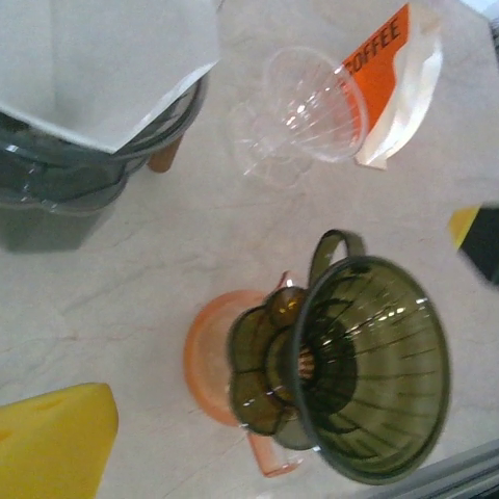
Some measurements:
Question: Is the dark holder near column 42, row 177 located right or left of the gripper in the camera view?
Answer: left

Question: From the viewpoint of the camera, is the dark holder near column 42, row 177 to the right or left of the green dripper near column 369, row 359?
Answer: left

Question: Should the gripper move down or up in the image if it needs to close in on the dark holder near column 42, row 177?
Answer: up

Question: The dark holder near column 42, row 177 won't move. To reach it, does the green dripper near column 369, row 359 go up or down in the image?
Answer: up

